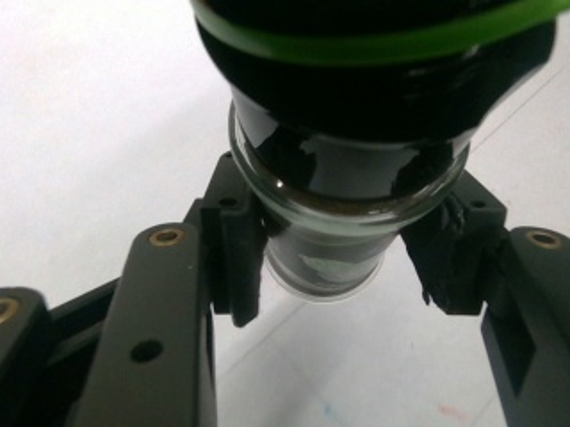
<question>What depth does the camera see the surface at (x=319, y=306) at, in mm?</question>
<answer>about 191 millimetres</answer>
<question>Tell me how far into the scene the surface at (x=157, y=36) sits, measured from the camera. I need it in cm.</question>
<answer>about 26.6 centimetres</answer>
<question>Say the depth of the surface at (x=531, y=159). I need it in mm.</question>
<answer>about 231 millimetres</answer>
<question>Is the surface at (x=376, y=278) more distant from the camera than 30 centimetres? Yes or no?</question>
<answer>no</answer>
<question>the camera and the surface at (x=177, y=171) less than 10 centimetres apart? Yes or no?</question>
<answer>no</answer>
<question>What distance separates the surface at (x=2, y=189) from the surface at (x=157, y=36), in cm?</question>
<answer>about 13.5 centimetres</answer>
